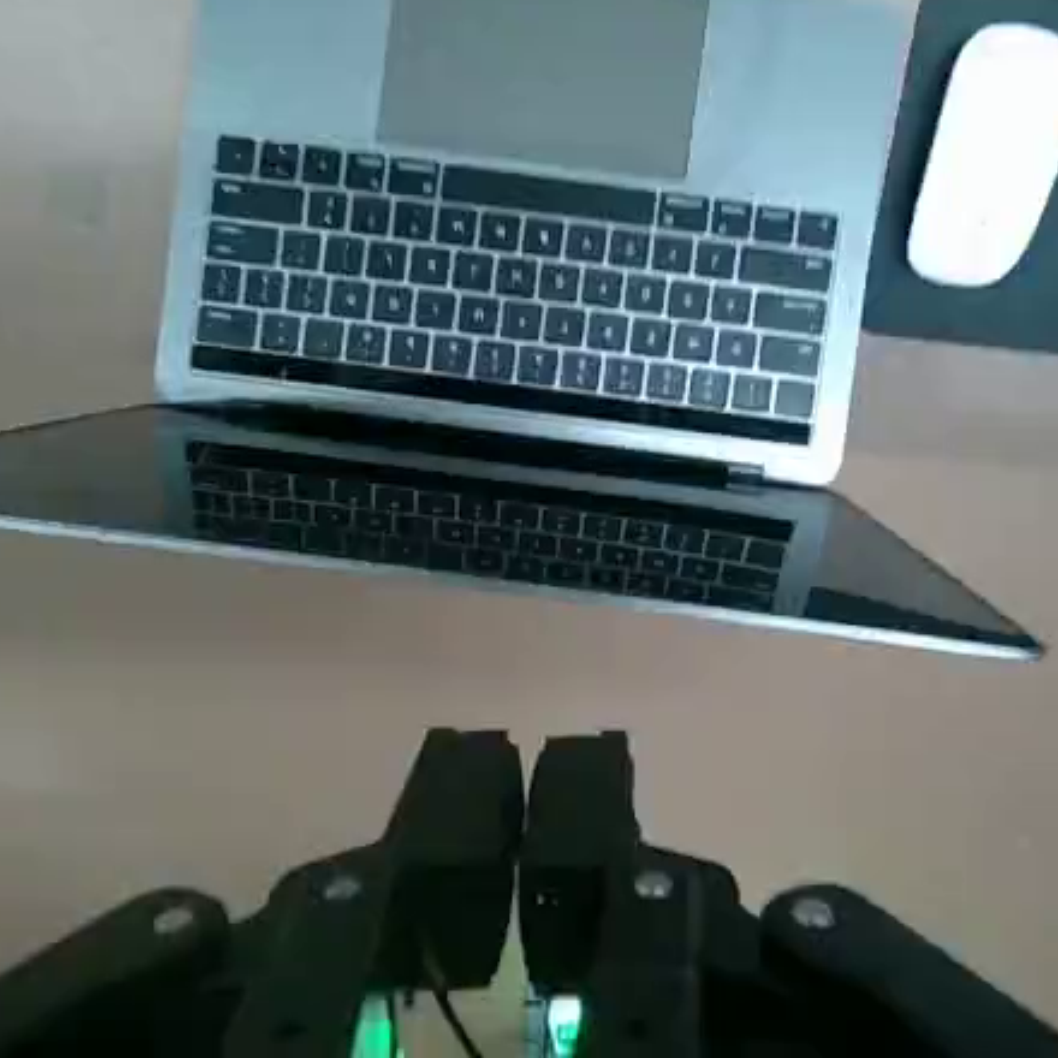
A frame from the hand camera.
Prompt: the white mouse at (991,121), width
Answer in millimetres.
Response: That'd be about 58 mm.

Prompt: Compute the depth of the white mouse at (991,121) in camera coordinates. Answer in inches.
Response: Maybe 16.2 in.

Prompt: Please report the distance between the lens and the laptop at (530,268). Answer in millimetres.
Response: Around 404 mm.

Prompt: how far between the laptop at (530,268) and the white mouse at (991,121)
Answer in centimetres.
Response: Approximately 21.7 cm.

